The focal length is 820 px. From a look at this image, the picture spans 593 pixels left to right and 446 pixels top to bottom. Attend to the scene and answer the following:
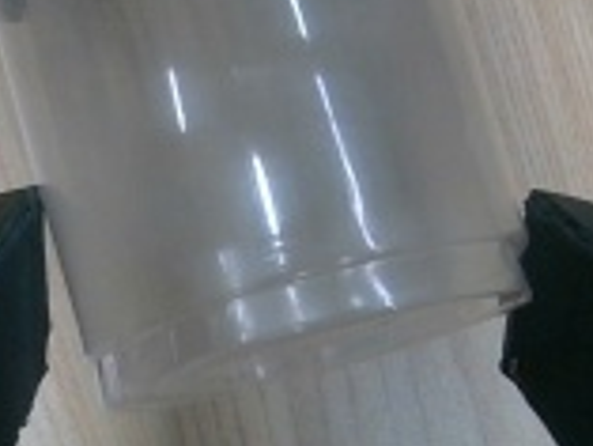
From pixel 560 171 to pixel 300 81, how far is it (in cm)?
12.8

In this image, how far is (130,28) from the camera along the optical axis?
0.094 m

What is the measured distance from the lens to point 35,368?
3.67 inches

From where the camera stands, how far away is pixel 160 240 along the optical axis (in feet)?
0.309

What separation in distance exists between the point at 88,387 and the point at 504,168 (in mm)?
108

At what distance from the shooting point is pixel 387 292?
0.308ft

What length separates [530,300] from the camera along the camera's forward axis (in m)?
0.098

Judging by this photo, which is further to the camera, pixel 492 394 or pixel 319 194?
pixel 492 394

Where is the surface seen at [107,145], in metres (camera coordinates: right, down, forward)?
(-0.023, -0.009, 0.097)

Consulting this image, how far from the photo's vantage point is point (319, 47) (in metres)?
0.094

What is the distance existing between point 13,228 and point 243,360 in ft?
0.098

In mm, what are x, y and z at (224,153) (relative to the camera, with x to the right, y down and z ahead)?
(-8, -8, 93)

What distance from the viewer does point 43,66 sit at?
0.101 meters

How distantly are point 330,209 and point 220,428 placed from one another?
0.102 metres

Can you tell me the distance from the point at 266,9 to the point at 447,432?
0.131 meters

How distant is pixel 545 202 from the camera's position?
0.099 metres

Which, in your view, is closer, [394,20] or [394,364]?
[394,20]

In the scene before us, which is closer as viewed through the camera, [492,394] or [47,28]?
[47,28]

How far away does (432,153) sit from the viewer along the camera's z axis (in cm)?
8.7

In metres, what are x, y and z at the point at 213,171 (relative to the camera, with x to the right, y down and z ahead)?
(-0.010, -0.006, 0.093)

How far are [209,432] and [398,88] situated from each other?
10.7 centimetres
